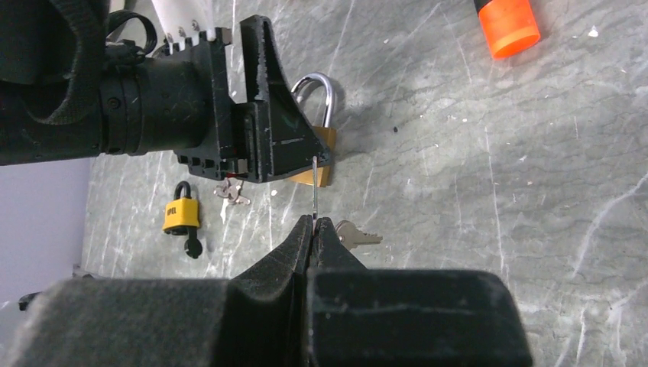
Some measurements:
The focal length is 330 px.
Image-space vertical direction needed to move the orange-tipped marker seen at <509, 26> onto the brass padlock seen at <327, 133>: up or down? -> down
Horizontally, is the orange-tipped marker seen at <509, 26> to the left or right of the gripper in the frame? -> right
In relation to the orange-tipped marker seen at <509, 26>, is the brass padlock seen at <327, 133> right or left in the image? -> left
